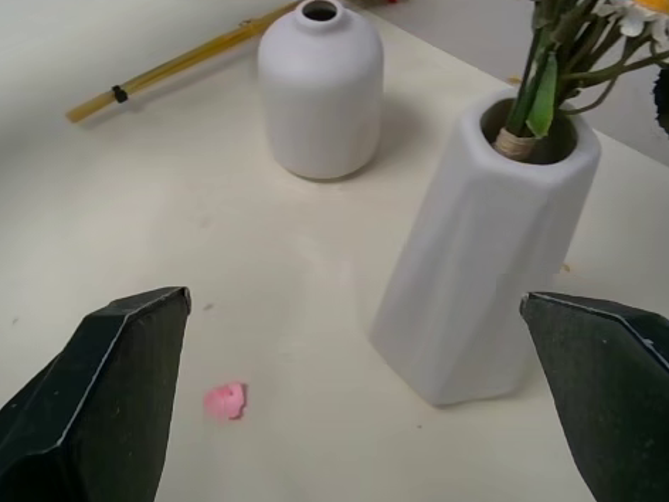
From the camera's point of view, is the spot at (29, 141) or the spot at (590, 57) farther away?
the spot at (29, 141)
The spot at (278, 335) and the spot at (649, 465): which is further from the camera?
I'd go with the spot at (278, 335).
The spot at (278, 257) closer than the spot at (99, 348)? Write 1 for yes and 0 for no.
0
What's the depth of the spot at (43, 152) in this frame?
369 millimetres from the camera.
